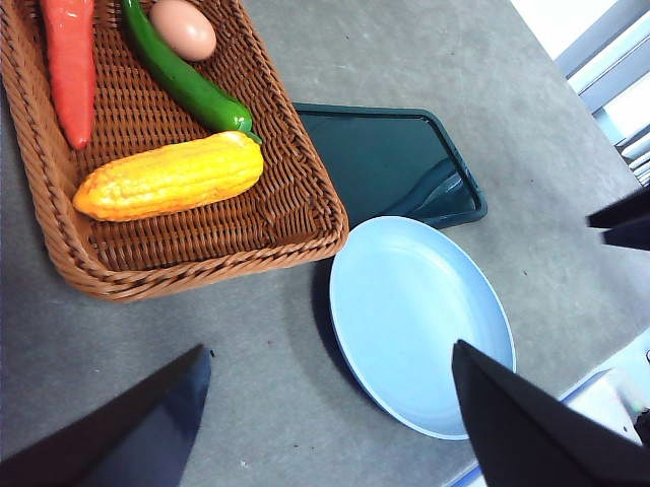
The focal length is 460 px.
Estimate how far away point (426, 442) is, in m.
0.368
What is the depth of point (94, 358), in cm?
27.9
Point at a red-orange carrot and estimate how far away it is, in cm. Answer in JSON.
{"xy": [69, 61], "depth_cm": 31.8}
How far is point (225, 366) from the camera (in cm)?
31.7
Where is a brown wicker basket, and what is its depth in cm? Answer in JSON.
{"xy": [208, 272], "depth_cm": 27.0}
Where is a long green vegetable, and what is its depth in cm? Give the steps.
Position in the image: (183, 82)
Edges: (169, 93), (194, 68)
Apparent span = √((194 − 169)² + (93 − 68)²) = 35 px
Actual span ≈ 2.9 cm
Depth = focal length × actual span ÷ apparent span = 460 × 2.9 ÷ 35 = 38.1 cm
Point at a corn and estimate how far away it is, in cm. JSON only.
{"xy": [168, 178], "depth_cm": 29.6}
